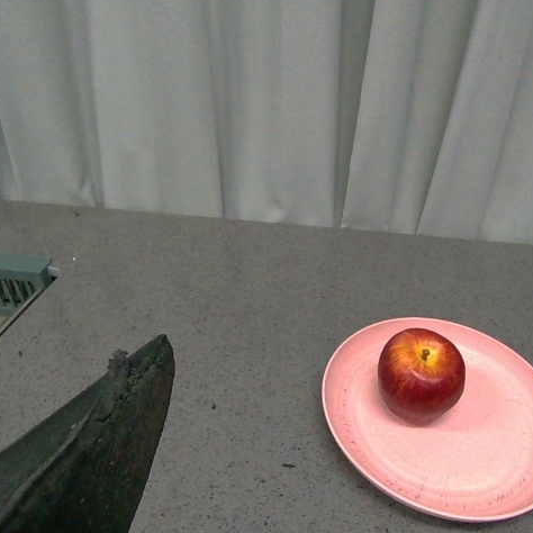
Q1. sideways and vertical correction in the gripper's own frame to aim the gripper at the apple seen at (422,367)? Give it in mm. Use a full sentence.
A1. To line the gripper up with the apple seen at (422,367) in its own frame, it should move 84 millimetres to the right and 203 millimetres down.

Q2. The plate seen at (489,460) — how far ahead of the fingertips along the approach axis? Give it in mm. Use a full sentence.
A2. Looking down the gripper's axis, the fingertips are behind the plate seen at (489,460) by 178 millimetres.

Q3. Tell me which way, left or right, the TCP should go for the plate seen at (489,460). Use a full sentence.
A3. In the photo, the plate seen at (489,460) is found to the right of the gripper.

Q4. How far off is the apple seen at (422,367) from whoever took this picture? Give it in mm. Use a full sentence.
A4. The estimated depth of the apple seen at (422,367) from the camera is 393 millimetres.

